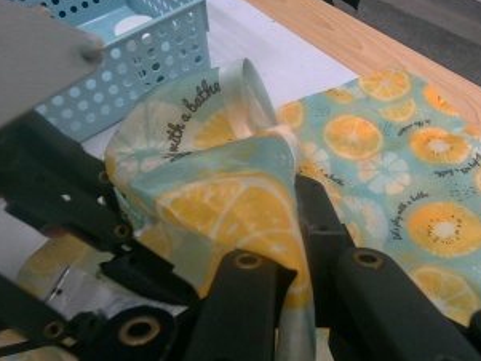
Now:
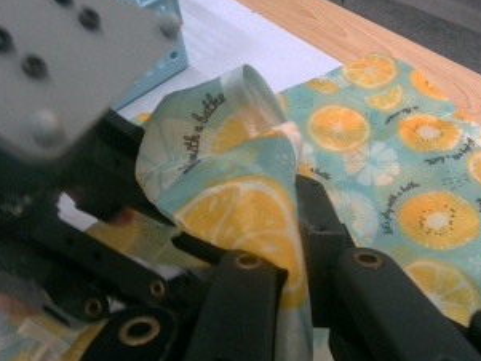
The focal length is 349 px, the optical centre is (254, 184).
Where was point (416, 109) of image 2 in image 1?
[428, 123]
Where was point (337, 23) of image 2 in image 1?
[354, 35]
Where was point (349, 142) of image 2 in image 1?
[362, 152]
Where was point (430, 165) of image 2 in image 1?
[439, 177]
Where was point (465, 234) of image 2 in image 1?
[470, 243]
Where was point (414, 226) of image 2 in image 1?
[422, 233]
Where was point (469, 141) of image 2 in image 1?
[477, 156]
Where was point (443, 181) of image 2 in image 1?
[451, 193]
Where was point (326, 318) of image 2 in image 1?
on the gripper
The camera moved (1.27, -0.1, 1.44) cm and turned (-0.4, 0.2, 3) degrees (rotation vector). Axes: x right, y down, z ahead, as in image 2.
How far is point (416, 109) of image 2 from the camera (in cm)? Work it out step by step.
Match in image 1: (428, 123)
Lens distortion: small
Without the rotation = (428, 123) rotated by (0.4, -0.2, -3) degrees = (423, 112)
Shift in x = 423 − 416 = 7 px, too small to triangulate
Depth ≈ 29.2 cm
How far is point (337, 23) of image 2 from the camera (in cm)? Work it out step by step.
Match in image 1: (354, 35)
Lens distortion: small
Without the rotation = (354, 35) rotated by (0.4, -0.2, -3) degrees = (345, 27)
Shift in x = 345 − 337 = 8 px, too small to triangulate
Depth ≈ 40.8 cm
